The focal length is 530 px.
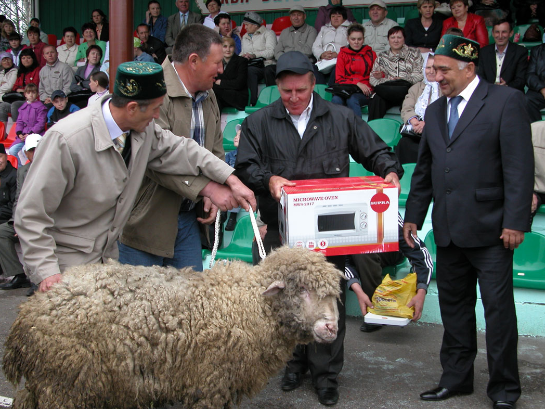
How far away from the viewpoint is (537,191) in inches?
228

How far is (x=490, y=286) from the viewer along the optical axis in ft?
11.7

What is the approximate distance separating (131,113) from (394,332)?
3.63 meters

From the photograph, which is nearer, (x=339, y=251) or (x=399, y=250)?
(x=339, y=251)

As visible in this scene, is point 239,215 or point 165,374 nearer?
point 165,374

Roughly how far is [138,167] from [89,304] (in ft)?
2.80

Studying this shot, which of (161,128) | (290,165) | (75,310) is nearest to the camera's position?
(75,310)

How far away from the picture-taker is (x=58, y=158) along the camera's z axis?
8.61 feet

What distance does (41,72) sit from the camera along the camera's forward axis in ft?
39.1

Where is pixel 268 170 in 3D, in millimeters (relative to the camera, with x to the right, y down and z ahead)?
(-28, -247, 3844)

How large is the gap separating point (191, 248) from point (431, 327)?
2914mm

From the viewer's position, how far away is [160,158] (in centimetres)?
319

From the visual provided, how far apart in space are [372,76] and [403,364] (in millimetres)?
5601

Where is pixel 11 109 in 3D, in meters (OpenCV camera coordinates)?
(-5.89, -2.14, 11.94)

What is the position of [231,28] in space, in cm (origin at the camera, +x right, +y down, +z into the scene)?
(-86, -365, 1100)

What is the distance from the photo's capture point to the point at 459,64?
362 cm

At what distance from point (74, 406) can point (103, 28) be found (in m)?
12.6

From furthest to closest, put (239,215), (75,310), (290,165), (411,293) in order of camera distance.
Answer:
(239,215), (411,293), (290,165), (75,310)

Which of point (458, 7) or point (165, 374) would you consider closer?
point (165, 374)

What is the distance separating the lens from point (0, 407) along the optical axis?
361 centimetres

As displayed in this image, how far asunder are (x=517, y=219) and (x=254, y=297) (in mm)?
1818

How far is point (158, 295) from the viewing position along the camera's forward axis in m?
2.65

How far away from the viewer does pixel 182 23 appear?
12138 mm
